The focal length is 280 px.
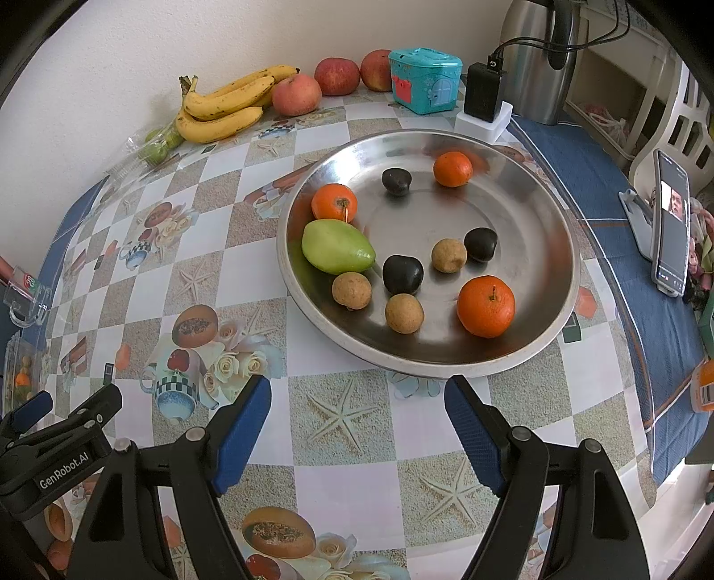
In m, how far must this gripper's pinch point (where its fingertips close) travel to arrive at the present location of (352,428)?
0.051

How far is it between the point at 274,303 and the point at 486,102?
300mm

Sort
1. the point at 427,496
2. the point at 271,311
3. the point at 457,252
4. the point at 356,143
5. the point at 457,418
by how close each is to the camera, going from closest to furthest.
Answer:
the point at 457,418 < the point at 427,496 < the point at 457,252 < the point at 271,311 < the point at 356,143

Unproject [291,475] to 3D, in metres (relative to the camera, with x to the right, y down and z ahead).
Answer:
(-0.041, 0.109, 0.150)

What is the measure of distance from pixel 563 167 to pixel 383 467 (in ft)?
1.228

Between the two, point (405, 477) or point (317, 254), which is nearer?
point (405, 477)

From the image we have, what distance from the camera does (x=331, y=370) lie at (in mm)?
177

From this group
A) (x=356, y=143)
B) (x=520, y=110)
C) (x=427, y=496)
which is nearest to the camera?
(x=427, y=496)

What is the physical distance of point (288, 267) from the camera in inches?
6.89

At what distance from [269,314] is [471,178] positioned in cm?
22.1

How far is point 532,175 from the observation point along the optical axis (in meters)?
0.189

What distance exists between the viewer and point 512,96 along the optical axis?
27.7 cm

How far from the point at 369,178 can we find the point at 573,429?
275 millimetres

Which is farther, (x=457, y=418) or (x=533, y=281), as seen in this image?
(x=533, y=281)

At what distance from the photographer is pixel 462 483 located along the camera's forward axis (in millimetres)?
136

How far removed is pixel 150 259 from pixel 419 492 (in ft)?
1.121

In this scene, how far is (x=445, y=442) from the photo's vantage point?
5.88 inches

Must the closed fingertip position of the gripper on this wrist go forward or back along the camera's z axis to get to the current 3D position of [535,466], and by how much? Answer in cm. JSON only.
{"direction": "back", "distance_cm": 7.5}

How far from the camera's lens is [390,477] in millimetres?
144

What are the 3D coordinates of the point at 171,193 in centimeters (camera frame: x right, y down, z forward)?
(-25.3, -15.5, 29.0)

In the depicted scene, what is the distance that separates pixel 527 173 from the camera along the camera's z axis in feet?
0.625

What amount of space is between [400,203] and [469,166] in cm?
7.3

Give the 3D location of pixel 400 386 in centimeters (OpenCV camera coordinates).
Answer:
(2.9, 5.0, 16.8)

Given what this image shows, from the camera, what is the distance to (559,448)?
62mm

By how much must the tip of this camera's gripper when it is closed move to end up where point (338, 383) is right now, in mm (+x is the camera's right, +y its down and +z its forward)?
(-12, 13, 44)

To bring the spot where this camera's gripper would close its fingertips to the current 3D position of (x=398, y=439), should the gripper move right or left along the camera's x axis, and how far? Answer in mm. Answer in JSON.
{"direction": "right", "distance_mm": 25}

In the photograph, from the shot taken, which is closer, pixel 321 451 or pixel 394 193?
pixel 321 451
